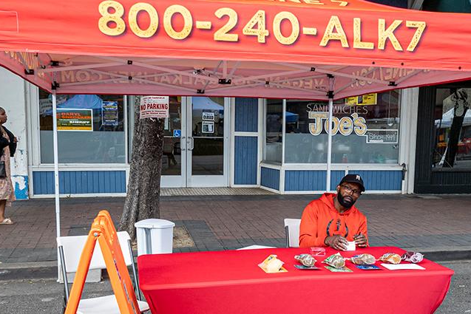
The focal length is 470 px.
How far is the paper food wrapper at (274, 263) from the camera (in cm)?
298.2
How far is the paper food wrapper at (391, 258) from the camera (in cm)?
323.9
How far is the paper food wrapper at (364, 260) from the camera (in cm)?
312.5
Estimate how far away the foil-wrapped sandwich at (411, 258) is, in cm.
326.7
